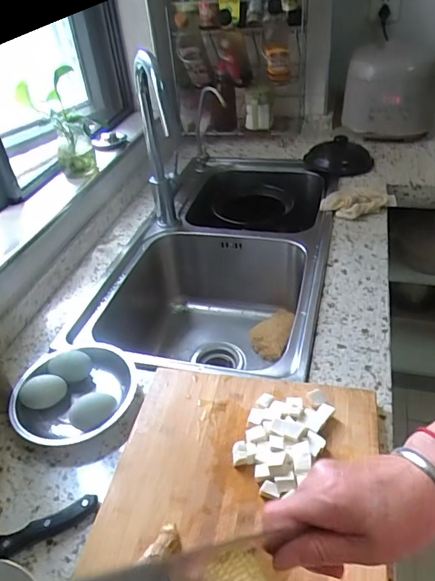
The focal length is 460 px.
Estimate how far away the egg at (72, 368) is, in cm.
65.6
